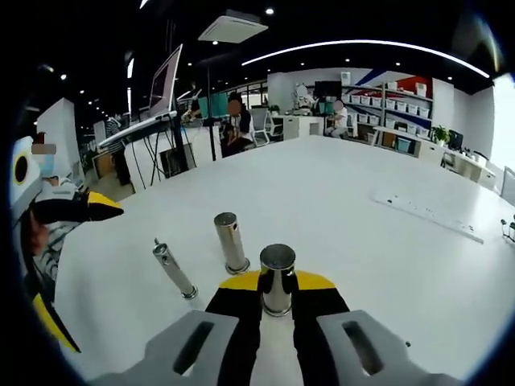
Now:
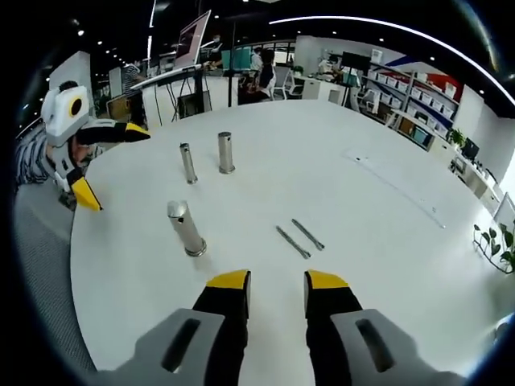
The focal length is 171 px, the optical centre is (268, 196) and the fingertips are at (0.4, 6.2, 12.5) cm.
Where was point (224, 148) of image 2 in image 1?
[230, 240]
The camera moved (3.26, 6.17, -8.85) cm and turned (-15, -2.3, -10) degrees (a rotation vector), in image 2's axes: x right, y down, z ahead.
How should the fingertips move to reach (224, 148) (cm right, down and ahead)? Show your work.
Same point in image 1: (230, 240)
Lens distortion: too large to triangulate
Depth by eye ≈ 23.7 cm
Right of the camera ≈ -6.5 cm
Down from the camera ≈ -7.1 cm
Offset = (right, down, depth) − fingertips = (-6.5, -7.1, 23.7) − (0.4, 6.2, 12.5) = (-6.9, -13.3, 11.2) cm
Between the fingers? no
